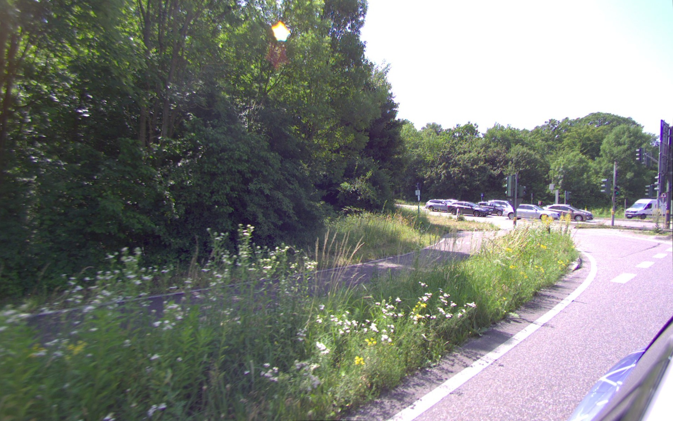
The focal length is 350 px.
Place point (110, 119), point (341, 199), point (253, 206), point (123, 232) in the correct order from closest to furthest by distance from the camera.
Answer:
point (123, 232)
point (253, 206)
point (110, 119)
point (341, 199)

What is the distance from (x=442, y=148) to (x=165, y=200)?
204 feet

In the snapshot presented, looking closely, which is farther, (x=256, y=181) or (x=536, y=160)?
(x=536, y=160)

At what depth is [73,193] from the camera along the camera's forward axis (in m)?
6.74

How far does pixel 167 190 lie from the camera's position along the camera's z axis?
852 cm

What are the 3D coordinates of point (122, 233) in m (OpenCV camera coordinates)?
(-4.38, 0.54, 7.26)

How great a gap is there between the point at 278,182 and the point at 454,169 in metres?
56.3

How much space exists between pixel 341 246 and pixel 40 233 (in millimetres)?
7630

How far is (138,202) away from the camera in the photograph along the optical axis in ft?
24.6

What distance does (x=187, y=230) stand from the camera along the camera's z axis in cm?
833

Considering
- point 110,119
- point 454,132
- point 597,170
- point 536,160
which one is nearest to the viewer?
point 110,119

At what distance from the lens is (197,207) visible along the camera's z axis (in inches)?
330

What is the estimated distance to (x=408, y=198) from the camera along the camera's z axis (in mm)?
71555

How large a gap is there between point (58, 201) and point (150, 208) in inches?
83.6

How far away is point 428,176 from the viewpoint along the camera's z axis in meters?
64.2

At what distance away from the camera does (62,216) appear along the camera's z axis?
22.8ft

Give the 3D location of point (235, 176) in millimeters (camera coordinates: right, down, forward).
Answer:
(-2351, -693, 8475)

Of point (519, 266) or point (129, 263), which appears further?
point (129, 263)

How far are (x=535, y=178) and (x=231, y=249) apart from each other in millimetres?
61741

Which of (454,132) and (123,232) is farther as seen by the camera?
(454,132)

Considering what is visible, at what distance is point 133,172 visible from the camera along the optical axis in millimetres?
7437

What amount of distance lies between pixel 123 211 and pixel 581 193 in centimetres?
6295

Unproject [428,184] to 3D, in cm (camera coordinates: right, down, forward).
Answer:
(1819, -396, 6553)
